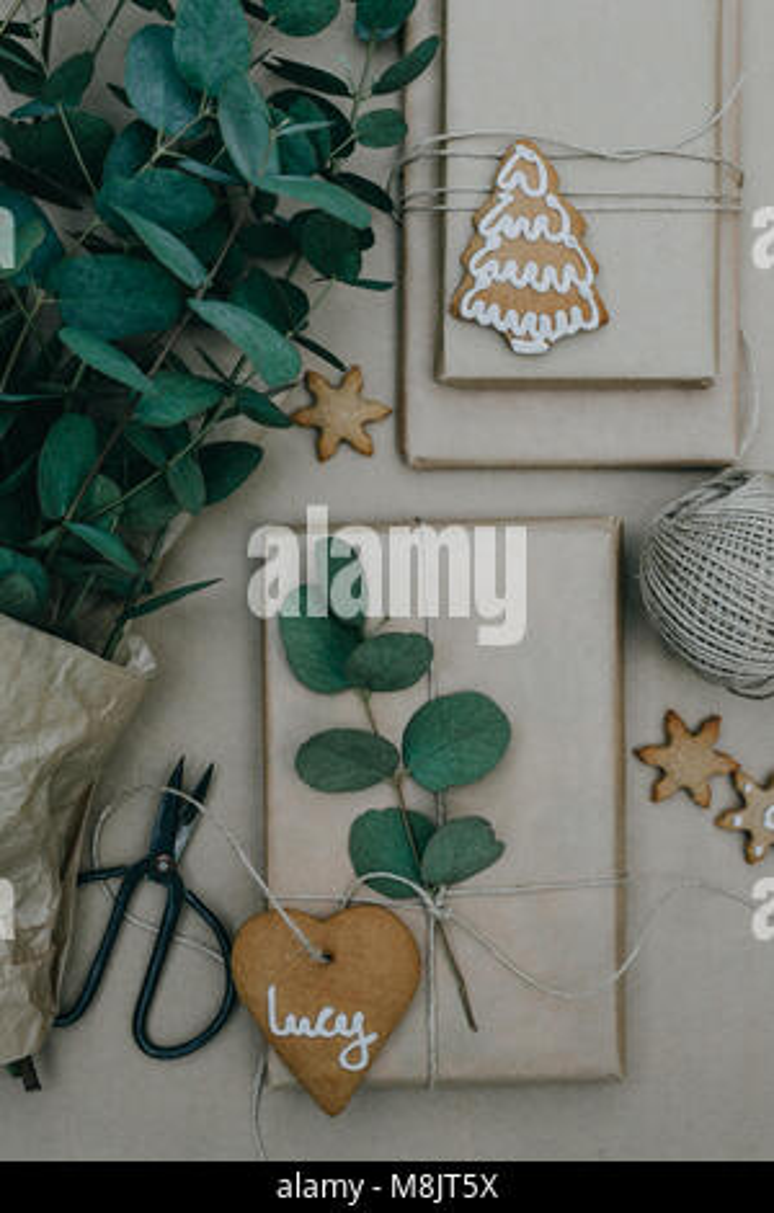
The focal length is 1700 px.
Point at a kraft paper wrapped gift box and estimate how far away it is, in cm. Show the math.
Pixel: (525, 814)
Edge pixels: (478, 1082), (530, 525)
Apparent size = √((530 − 478)² + (1082 − 525)²) = 559 px
Physical size ≈ 21.7 cm
Depth = focal length × physical size ÷ apparent size = 1700 × 21.7 ÷ 559 = 66.0 cm
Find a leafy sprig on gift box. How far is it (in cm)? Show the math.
Pixel: (372, 757)
Edge pixels: (321, 545), (470, 1020)
Apparent size = √((470 − 321)² + (1020 − 545)²) = 498 px
Physical size ≈ 19.0 cm
Depth = focal length × physical size ÷ apparent size = 1700 × 19.0 ÷ 498 = 64.9 cm
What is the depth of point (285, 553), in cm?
66.3
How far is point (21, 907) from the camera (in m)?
0.624
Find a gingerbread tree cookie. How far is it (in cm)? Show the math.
Pixel: (530, 259)
Edge pixels: (519, 140), (537, 352)
Apparent size = √((537 − 519)² + (352 − 140)²) = 213 px
Physical size ≈ 8.0 cm
Depth = focal length × physical size ÷ apparent size = 1700 × 8.0 ÷ 213 = 63.8 cm
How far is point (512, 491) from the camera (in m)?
0.680
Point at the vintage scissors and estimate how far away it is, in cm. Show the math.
Pixel: (179, 899)
Edge pixels: (145, 1051), (181, 760)
Apparent size = √((181 − 145)² + (1051 − 760)²) = 293 px
Physical size ≈ 11.5 cm
Depth = focal length × physical size ÷ apparent size = 1700 × 11.5 ÷ 293 = 66.7 cm
